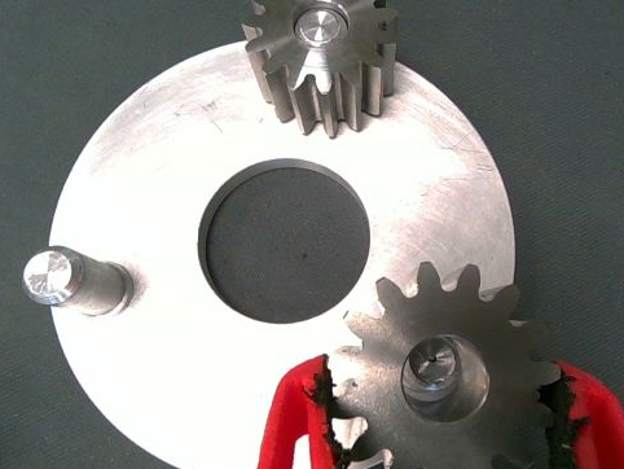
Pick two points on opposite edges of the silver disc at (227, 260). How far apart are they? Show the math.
Actual size ≈ 13.4 cm
Endpoints: (77, 376), (442, 95)
Apparent size = √((442 − 77)² + (376 − 95)²) = 461 px
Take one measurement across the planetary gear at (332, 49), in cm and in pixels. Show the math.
Actual size ≈ 3.9 cm
Endpoints: (247, 42), (393, 54)
Apparent size = √((393 − 247)² + (54 − 42)²) = 146 px
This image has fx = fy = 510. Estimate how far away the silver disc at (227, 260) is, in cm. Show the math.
Distance from the camera = focal length × actual size ÷ apparent size = 510 × 13.4 ÷ 461 = 14.8 cm
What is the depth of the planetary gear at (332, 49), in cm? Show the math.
Distance from the camera = focal length × actual size ÷ apparent size = 510 × 3.9 ÷ 146 = 13.6 cm
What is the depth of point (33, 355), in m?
0.143
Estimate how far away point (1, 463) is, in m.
0.136
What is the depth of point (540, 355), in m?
0.149
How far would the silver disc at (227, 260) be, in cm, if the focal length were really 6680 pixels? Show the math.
Distance from the camera = focal length × actual size ÷ apparent size = 6680 × 13.4 ÷ 461 = 194.2 cm
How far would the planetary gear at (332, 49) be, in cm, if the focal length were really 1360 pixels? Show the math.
Distance from the camera = focal length × actual size ÷ apparent size = 1360 × 3.9 ÷ 146 = 36.3 cm
